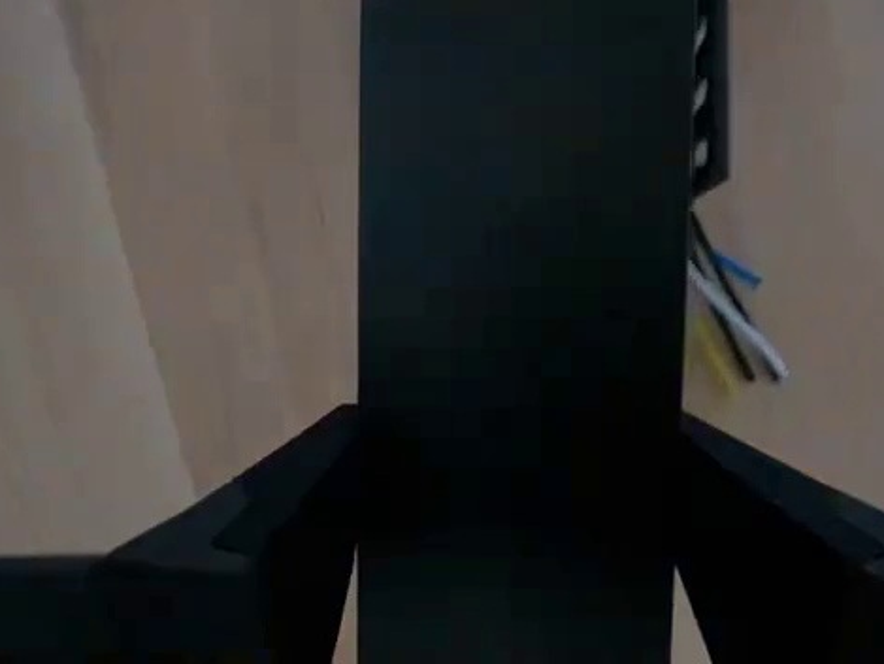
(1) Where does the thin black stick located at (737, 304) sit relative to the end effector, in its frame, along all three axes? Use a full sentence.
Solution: My fingers reach the thin black stick located at (737, 304) once I move 7.0 cm to the right, 0.0 cm up and 7.1 cm forward.
